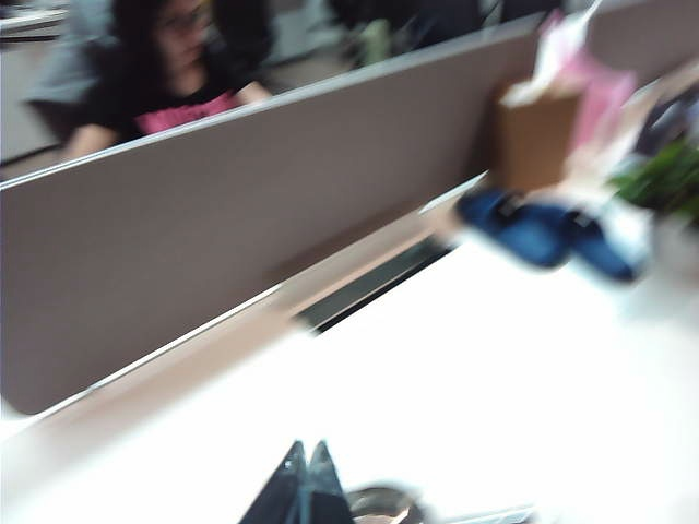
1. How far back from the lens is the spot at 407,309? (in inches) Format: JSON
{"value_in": 33.6}
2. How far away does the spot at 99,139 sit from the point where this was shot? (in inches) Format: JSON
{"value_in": 49.3}
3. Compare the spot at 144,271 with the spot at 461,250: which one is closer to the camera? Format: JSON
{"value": "spot at 144,271"}
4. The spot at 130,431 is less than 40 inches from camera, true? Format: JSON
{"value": true}
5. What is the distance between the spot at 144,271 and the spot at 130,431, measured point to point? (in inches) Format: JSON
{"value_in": 8.9}
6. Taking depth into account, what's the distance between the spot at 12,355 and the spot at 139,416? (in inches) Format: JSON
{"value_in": 7.2}
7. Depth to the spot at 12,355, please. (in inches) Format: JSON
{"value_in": 24.3}
